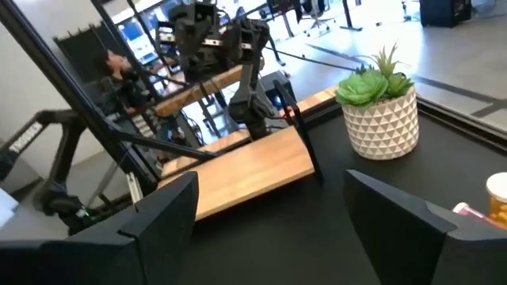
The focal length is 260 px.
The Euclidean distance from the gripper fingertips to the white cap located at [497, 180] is 36.3 centimeters.
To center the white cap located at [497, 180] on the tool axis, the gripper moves 29.5 centimeters right and 10.2 centimeters down.
